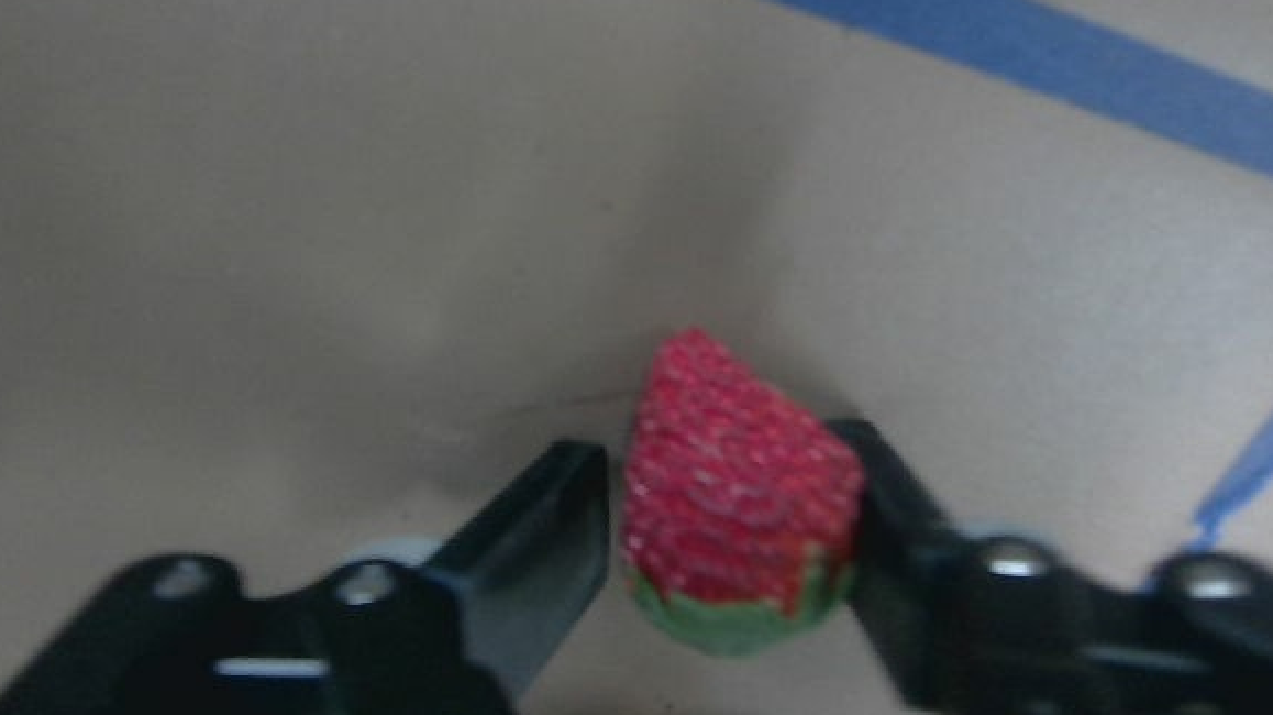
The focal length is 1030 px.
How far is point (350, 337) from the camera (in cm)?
12.7
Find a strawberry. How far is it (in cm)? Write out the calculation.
Location: (742, 487)
Edges: (720, 651), (757, 379)
Size in the image = √((757 - 720)² + (651 - 379)²) = 275 px
Physical size ≈ 3.2 cm
Depth = focal length × physical size / size in the image = 1030 × 3.2 / 275 = 12.0 cm
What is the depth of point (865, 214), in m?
0.13
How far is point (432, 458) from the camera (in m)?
0.14
